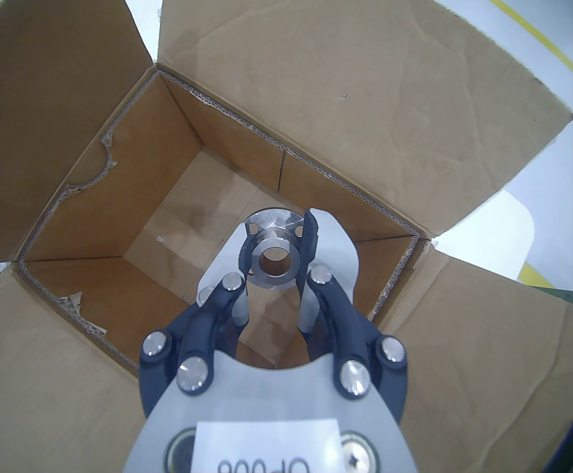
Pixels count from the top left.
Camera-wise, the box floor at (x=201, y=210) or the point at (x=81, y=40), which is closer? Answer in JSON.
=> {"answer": "point at (x=81, y=40)"}
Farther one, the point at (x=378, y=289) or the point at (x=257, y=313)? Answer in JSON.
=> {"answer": "point at (x=257, y=313)"}
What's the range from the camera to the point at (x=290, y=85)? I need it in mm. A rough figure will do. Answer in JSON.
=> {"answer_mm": 152}
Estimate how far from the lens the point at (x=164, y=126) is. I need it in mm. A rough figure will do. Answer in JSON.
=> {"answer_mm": 246}
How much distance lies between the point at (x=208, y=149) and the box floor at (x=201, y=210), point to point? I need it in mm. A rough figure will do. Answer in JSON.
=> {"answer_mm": 101}
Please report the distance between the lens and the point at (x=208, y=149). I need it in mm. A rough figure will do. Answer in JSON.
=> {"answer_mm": 346}
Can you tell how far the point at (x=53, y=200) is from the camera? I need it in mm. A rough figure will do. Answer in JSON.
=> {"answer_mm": 188}
